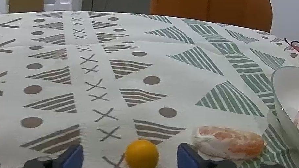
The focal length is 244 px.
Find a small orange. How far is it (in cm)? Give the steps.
Location: (142, 155)
Edge pixels: (126, 149), (157, 164)
Size in pixels = √((157 − 126)² + (164 − 149)²) = 34 px
Actual size ≈ 2.5 cm
Depth = focal length × actual size / size in pixels = 244 × 2.5 / 34 = 17.9 cm
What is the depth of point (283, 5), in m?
0.964
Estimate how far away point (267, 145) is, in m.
0.209
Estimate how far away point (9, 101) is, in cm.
20.6
